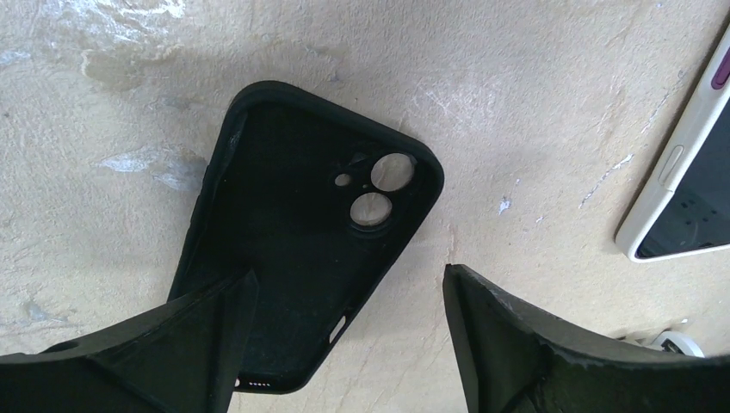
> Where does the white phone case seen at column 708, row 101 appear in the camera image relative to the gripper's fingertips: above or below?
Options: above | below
above
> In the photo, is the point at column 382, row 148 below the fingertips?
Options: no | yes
no
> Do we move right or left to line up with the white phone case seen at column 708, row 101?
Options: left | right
right
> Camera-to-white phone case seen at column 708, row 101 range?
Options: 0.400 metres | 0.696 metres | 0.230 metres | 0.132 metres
0.132 metres
